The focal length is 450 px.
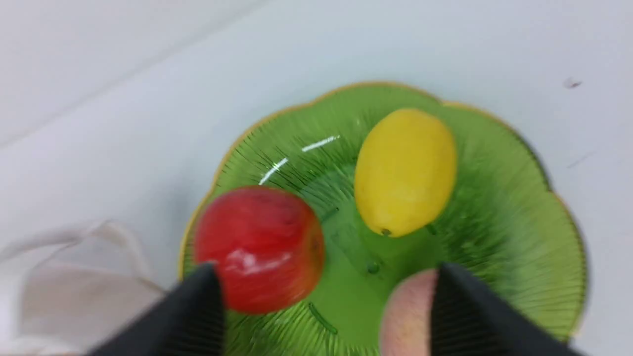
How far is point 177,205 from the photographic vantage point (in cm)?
36.6

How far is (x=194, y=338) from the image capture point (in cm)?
9.4

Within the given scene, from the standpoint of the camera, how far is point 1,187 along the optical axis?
380 mm

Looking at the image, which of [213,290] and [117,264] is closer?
[213,290]

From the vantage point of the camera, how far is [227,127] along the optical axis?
1.261ft

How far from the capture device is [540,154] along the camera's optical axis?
358mm

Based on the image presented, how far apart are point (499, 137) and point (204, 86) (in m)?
0.248

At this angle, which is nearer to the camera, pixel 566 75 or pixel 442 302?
pixel 442 302

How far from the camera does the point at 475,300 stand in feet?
0.305

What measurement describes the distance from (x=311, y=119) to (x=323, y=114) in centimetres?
1.0

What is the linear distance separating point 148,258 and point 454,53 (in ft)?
1.014

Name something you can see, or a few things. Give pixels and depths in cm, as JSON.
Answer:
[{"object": "red apple", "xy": [259, 247], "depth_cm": 24.3}, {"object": "peach", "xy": [408, 311], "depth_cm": 24.3}]

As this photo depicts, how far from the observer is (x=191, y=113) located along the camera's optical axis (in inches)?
15.39

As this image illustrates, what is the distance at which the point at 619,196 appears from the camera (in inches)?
13.55

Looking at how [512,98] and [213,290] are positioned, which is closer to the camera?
[213,290]

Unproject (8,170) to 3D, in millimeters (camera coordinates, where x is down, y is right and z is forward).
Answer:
(-11, -267, 385)

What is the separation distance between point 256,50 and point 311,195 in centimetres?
14.9

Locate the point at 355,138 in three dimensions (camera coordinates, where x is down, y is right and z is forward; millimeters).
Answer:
(-35, 28, 342)
